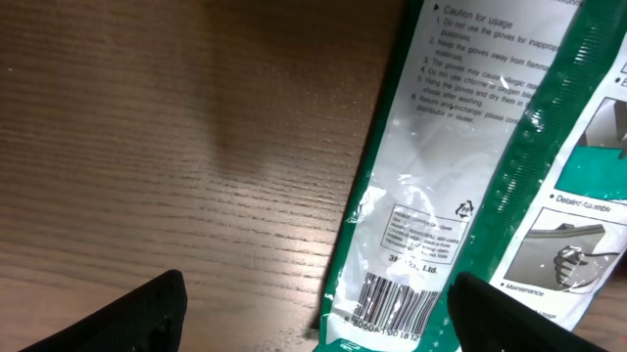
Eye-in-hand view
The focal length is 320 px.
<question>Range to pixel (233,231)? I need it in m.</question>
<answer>0.149 m.</answer>
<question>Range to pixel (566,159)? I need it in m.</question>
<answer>0.125 m.</answer>
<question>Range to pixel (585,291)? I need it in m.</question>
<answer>0.148 m.</answer>
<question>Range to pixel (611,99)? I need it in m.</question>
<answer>0.117 m.</answer>
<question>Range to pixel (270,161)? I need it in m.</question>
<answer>0.138 m.</answer>
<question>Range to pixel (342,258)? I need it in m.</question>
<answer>0.149 m.</answer>
